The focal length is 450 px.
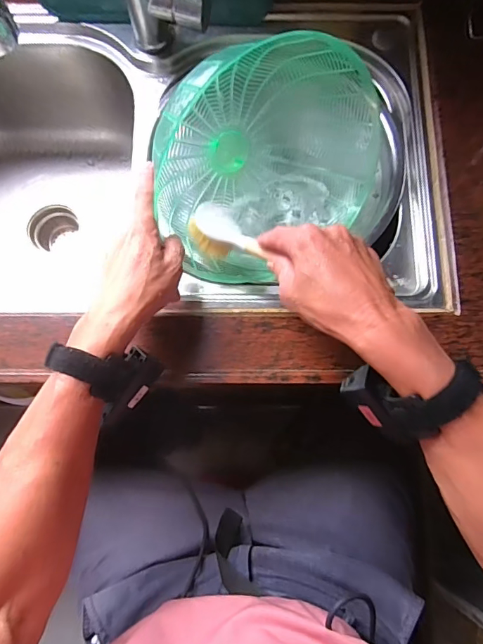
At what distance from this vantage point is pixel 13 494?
0.32 meters

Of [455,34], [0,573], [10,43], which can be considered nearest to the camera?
[0,573]

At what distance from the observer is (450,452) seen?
313 millimetres

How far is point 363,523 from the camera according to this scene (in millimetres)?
540

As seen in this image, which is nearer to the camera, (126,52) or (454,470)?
(454,470)

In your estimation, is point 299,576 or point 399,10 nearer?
point 299,576

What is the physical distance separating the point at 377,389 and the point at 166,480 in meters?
0.37

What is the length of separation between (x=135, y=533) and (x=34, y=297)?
1.367 feet

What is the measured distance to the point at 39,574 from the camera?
0.32 metres

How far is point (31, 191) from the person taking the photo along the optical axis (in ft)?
2.56

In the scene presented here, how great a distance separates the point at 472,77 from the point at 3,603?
28.19 inches

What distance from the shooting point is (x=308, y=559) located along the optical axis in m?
0.49

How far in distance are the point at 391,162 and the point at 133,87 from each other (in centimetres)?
34.5

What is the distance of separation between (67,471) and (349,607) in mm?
313

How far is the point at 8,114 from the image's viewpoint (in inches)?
28.78

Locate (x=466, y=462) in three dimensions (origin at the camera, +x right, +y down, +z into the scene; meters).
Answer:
(0.161, 0.100, 0.307)

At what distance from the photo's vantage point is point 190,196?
54.9cm

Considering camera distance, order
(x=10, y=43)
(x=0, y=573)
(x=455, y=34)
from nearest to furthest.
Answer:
(x=0, y=573) < (x=10, y=43) < (x=455, y=34)

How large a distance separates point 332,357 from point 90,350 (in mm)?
241

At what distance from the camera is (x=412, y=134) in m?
0.56

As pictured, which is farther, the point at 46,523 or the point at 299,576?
the point at 299,576

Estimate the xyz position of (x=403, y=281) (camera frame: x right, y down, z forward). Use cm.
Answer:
(19.0, -4.7, 51.7)

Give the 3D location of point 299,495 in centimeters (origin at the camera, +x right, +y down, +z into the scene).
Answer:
(7.6, 22.6, 57.1)
